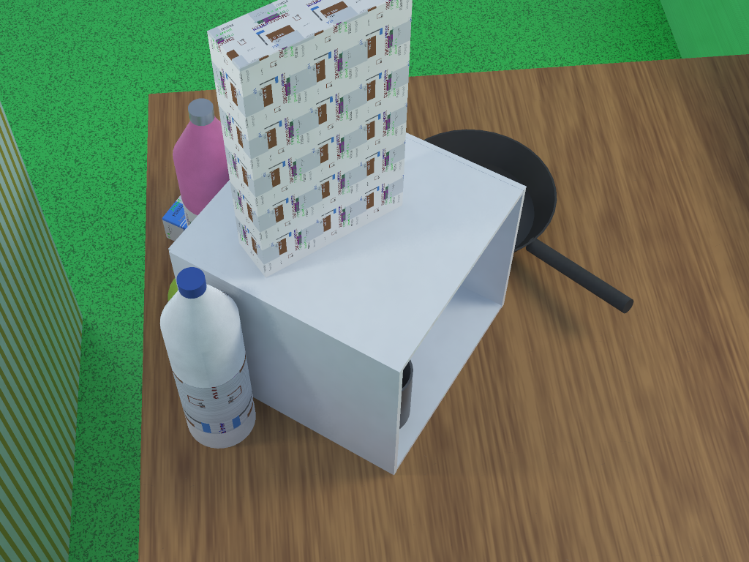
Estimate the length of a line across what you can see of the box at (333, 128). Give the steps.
Physical size ≈ 19.7 cm
Opposite edges: (225, 145), (406, 118)
Size in the image = √((406 - 225)² + (145 - 118)²) = 183 px
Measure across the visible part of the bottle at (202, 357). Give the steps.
Physical size ≈ 8.5 cm
Opposite edges: (170, 363), (244, 351)
Size in the image = √((244 - 170)² + (363 - 351)²) = 75 px
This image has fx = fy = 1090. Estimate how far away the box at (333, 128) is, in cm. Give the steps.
Depth = focal length · physical size / size in the image = 1090 · 19.7 / 183 = 117.3 cm
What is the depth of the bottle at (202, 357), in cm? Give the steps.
Depth = focal length · physical size / size in the image = 1090 · 8.5 / 75 = 123.5 cm
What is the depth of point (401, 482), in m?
1.359
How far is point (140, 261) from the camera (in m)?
2.331
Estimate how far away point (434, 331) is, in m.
1.479
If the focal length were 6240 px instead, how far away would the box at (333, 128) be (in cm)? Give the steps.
Depth = focal length · physical size / size in the image = 6240 · 19.7 / 183 = 671.7 cm
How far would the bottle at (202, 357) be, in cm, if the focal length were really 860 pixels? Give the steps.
Depth = focal length · physical size / size in the image = 860 · 8.5 / 75 = 97.5 cm
